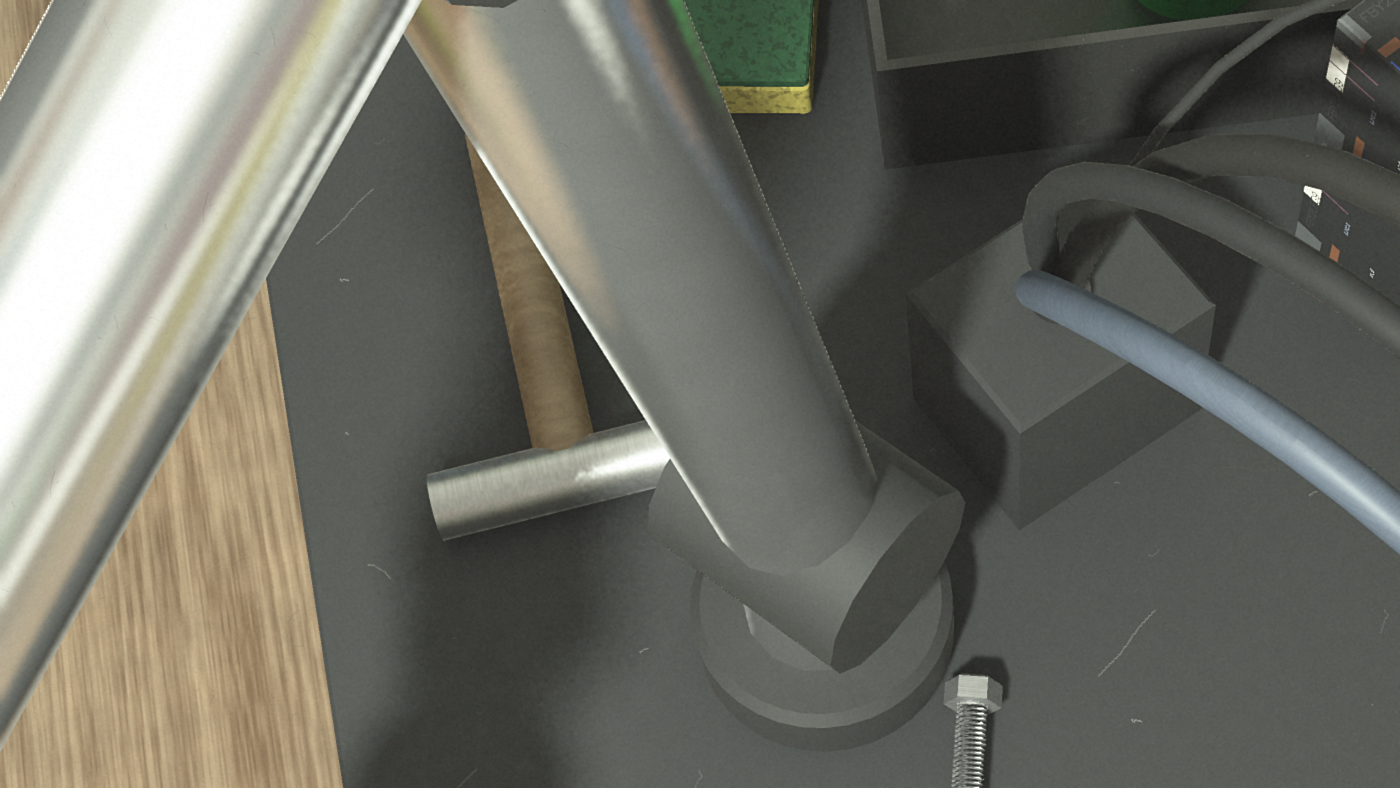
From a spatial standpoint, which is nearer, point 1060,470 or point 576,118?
point 576,118

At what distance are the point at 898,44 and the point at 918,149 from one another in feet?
0.20

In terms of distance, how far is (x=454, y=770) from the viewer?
100.2 cm

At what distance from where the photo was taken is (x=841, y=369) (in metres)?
1.06

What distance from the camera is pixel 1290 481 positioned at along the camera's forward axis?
1019 millimetres

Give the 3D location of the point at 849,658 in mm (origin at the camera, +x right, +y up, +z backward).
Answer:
(51, -91, -901)

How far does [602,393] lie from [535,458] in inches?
2.07

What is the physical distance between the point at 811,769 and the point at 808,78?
29.3 centimetres

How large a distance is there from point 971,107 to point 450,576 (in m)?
0.28

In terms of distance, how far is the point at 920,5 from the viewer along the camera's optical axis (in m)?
1.13

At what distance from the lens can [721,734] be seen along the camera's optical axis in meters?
1.00

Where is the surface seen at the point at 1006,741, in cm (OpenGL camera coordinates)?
(11.5, -13.0, -98.5)

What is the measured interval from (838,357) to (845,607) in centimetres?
21.4

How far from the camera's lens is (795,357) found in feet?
2.40

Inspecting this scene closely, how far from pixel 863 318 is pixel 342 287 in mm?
220

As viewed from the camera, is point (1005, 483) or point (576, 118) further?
point (1005, 483)

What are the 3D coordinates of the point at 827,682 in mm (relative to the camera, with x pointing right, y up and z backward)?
(47, -106, -965)

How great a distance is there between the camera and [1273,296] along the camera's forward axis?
1054 mm

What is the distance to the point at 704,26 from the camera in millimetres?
1108

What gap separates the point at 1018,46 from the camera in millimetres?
1031

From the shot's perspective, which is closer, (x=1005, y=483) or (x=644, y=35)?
(x=644, y=35)
